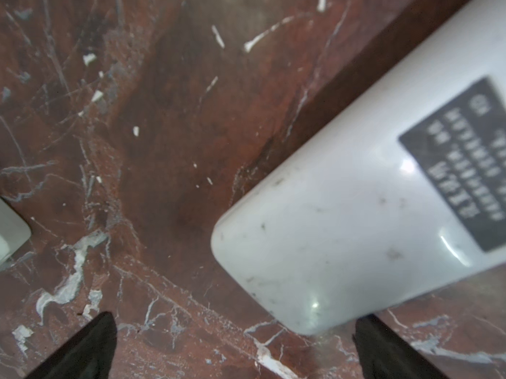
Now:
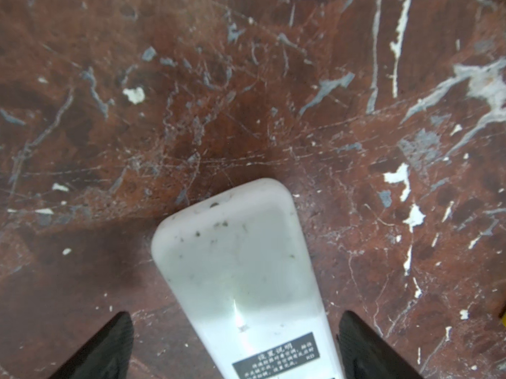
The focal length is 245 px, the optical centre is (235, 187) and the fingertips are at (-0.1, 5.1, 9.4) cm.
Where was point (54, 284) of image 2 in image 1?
[150, 176]
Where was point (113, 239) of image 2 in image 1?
[159, 85]
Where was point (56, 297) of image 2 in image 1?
[160, 190]
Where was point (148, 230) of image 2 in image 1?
[180, 46]
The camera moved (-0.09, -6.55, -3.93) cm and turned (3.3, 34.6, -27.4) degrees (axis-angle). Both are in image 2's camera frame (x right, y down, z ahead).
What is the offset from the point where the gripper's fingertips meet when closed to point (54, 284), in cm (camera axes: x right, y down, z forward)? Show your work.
Same point in image 1: (150, 176)
Lens distortion: small
Corrected for the turn = (150, 176) rotated by (-3.3, -34.6, 27.4) degrees = (-63, 81)
Parallax in y = 81 - 284 = -203 px
Pixels from centre = 81 - 187 = -106 px
Depth = (focal length * move down - pixels from centre * move ahead) / parallax = (245 * (-6.55) - (-106) * (-3.93)) / (-203) = (-1604.75 - 416.58) / (-203) = -2021.33 / (-203) = 10.0 cm
Right of the camera ~ -7.4 cm
Down from the camera ~ 3.7 cm
Offset = (right, down, depth) - fingertips = (-7.4, 3.7, 10.0) - (-0.1, 5.1, 9.4) = (-7.3, -1.4, 0.6) cm
Would the fingertips close on that exact spot? no
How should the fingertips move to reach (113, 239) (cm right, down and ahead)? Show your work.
Same point in image 1: (159, 85)
Lens distortion: small
Corrected for the turn = (159, 85) rotated by (-3.3, -34.6, 27.4) degrees = (33, -10)
Parallax in y = -10 - 239 = -249 px
Pixels from centre = -10 - 187 = -197 px
Depth = (focal length * move down - pixels from centre * move ahead) / parallax = (245 * (-6.55) - (-197) * (-3.93)) / (-249) = (-1604.75 - 774.21) / (-249) = -2378.96 / (-249) = 9.6 cm
Right of the camera = (x - centre x) * depth / focal length = (113 - 235) * 9.6 / 245 = -4.8 cm
Down from the camera = (y - centre y) * depth / focal length = (239 - 187) * 9.6 / 245 = 2.0 cm
Offset = (right, down, depth) - fingertips = (-4.8, 2.0, 9.6) - (-0.1, 5.1, 9.4) = (-4.7, -3.1, 0.2) cm
Would the fingertips close on that exact spot? no
